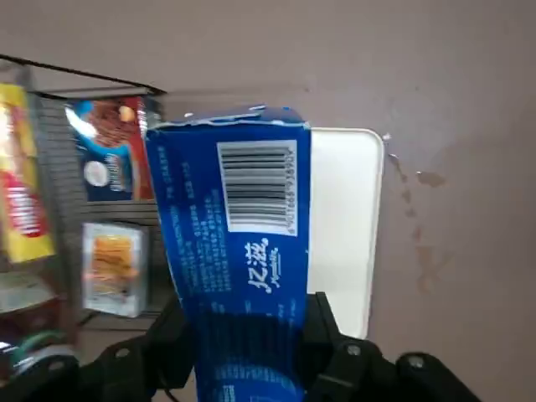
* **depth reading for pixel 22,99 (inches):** 14
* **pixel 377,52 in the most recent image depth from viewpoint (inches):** 19
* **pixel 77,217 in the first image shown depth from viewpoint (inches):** 23
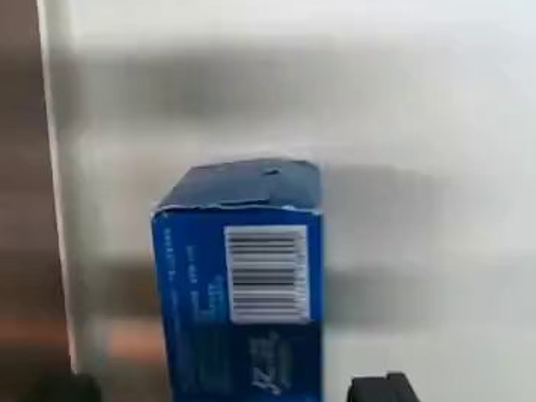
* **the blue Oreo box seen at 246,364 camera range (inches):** 8
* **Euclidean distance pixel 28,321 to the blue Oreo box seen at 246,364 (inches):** 5
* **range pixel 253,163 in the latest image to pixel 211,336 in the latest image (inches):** 3
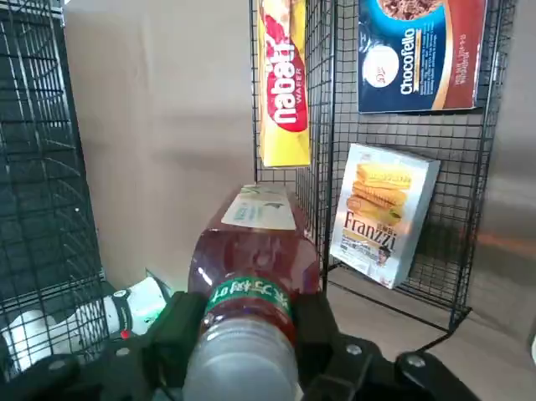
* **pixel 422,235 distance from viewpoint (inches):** 16
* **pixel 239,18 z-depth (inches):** 22
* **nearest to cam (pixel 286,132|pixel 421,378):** pixel 421,378
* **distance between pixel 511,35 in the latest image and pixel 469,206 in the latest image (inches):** 7
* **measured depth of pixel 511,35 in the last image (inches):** 12
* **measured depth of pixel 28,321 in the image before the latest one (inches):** 11
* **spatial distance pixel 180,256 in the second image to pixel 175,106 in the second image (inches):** 3
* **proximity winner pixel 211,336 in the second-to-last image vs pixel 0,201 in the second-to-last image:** pixel 211,336 in the second-to-last image
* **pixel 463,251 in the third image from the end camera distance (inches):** 21
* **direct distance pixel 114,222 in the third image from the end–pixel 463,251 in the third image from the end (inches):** 23
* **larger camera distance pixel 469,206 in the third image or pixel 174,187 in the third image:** pixel 174,187 in the third image
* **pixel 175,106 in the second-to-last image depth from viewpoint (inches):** 9
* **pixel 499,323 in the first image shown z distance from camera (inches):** 22
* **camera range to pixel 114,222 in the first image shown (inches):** 22
